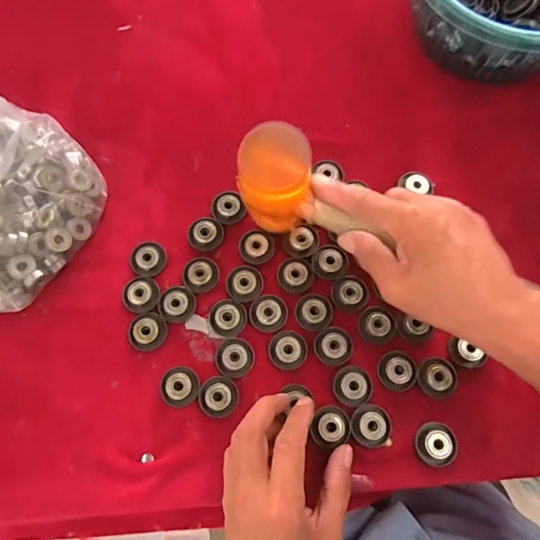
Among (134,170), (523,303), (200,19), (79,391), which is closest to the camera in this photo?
(523,303)

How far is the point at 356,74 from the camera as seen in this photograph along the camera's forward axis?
0.46m

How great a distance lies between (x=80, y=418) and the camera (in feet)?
1.19

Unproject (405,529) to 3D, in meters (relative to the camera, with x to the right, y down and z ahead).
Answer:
(0.121, 0.232, 0.377)

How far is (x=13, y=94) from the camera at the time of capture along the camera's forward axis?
44.3 cm

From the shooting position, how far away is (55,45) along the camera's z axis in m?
0.47

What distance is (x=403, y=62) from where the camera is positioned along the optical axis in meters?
0.45

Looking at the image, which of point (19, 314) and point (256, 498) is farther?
point (19, 314)

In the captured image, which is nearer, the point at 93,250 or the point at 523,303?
the point at 523,303

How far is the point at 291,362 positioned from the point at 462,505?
250 millimetres

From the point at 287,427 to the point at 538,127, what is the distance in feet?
1.26

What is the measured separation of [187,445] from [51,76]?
40.6 cm

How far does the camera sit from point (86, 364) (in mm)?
374

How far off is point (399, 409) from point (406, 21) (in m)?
0.40

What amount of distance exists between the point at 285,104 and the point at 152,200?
174 mm

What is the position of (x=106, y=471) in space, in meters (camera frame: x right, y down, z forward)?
(-0.133, 0.165, 0.345)

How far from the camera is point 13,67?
458 millimetres

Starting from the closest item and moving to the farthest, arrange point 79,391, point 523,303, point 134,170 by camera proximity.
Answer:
1. point 523,303
2. point 79,391
3. point 134,170

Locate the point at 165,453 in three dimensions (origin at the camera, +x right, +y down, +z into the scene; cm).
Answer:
(-8.6, 15.2, 35.0)

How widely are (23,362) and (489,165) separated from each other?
487 millimetres

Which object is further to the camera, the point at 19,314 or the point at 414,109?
the point at 414,109

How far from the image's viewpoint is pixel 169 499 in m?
0.35

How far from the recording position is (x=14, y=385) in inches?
14.57
